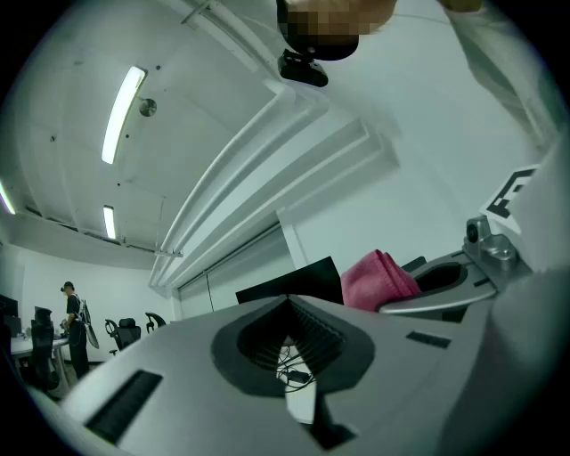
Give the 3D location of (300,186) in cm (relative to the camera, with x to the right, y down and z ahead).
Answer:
(12.1, -32.9, 104.9)

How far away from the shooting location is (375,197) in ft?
2.513

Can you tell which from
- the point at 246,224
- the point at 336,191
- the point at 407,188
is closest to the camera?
the point at 407,188

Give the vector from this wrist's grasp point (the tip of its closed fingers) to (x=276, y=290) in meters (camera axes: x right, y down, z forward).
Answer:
(-0.054, 0.272, 0.539)

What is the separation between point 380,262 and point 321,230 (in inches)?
32.74

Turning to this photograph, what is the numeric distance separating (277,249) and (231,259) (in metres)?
0.801

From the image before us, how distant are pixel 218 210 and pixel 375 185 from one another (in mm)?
1539

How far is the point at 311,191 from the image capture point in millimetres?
1057

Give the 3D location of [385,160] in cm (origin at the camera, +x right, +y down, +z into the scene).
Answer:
(68.6, -46.0, 74.4)

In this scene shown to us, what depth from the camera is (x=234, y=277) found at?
5.316ft

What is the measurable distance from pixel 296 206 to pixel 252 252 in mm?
798

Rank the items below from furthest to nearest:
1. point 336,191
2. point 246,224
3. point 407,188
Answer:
1. point 246,224
2. point 336,191
3. point 407,188

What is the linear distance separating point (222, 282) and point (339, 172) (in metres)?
1.977

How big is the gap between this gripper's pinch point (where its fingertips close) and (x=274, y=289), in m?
0.610

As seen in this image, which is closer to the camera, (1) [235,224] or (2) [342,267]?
(2) [342,267]

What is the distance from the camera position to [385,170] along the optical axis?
74.2 cm

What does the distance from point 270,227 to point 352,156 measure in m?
1.019

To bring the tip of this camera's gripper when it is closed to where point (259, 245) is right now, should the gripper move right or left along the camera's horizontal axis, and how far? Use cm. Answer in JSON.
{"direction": "left", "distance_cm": 30.2}

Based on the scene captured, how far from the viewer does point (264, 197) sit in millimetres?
1224

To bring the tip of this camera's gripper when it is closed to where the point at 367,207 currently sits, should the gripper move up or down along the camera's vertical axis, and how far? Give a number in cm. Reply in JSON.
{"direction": "up", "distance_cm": 18.0}

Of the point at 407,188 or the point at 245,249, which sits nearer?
the point at 407,188

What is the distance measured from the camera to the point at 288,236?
41.81 inches

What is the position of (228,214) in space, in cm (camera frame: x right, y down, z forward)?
(-58.9, -13.7, 131.9)

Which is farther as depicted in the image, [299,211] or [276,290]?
[299,211]

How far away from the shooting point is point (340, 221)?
878 millimetres

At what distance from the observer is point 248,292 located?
2.411ft

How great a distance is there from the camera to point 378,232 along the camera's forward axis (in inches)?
28.73
